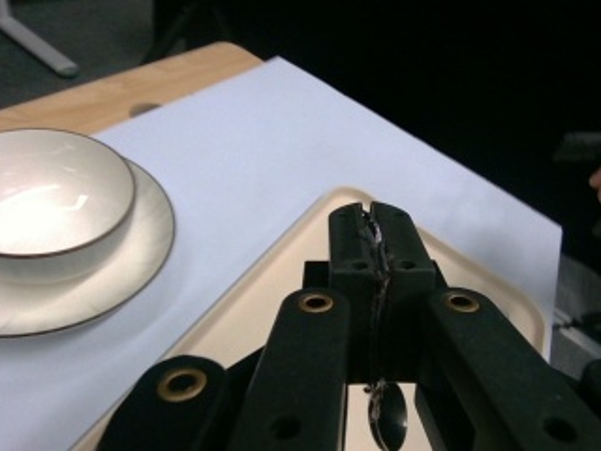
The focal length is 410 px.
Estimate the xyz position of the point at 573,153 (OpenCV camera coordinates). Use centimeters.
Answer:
(24.4, -6.5, 34.6)

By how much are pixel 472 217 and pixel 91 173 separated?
0.427m

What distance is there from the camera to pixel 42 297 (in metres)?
0.289

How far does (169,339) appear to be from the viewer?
0.988 ft

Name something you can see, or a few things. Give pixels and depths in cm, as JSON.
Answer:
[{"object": "tray", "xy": [493, 282], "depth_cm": 43.2}, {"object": "bowl", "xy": [27, 202], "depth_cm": 29.5}, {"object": "thin spoon", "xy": [387, 418], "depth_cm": 8.3}]

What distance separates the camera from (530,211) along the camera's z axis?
56.3 centimetres

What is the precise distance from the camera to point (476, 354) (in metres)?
0.057

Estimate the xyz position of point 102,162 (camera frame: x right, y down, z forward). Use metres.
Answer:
(-0.146, -0.047, 0.311)

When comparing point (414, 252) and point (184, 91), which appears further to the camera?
point (184, 91)

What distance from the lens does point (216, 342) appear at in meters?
0.306

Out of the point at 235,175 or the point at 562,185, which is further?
the point at 562,185

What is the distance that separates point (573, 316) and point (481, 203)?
101.0cm

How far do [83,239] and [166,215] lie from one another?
70 millimetres

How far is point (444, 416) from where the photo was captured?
68mm

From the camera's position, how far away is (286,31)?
1.368 m

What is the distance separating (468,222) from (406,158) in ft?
0.405

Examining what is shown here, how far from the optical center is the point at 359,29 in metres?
1.207

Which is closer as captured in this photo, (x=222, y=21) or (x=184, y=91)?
(x=184, y=91)
